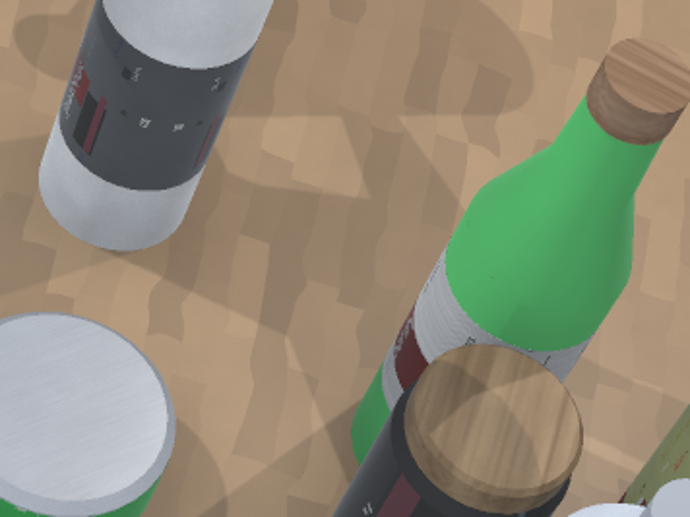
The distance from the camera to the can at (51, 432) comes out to 0.975 meters.
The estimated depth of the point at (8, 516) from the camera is 0.966 meters.
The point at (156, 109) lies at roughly 1.001 meters from the camera.
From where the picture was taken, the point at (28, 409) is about 0.978 meters away.
